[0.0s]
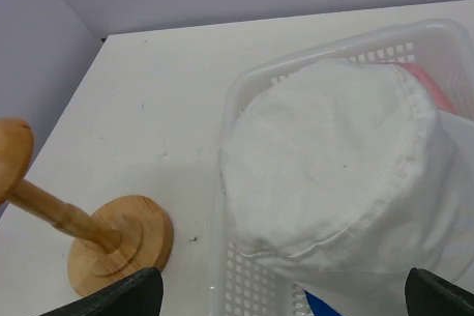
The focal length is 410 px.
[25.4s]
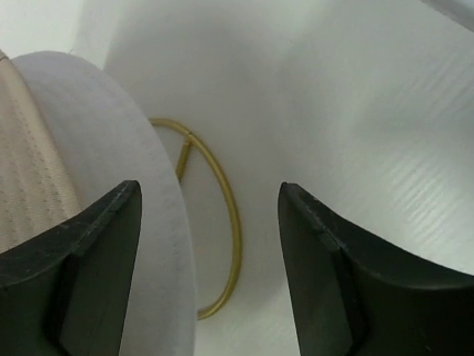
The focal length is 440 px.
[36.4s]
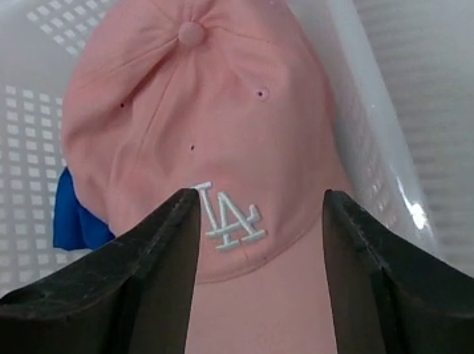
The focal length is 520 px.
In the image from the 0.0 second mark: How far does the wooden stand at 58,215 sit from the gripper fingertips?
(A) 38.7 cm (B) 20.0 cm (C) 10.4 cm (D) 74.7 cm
(A) 38.7 cm
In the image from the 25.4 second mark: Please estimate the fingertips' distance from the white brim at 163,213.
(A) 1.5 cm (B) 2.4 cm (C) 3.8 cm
(C) 3.8 cm
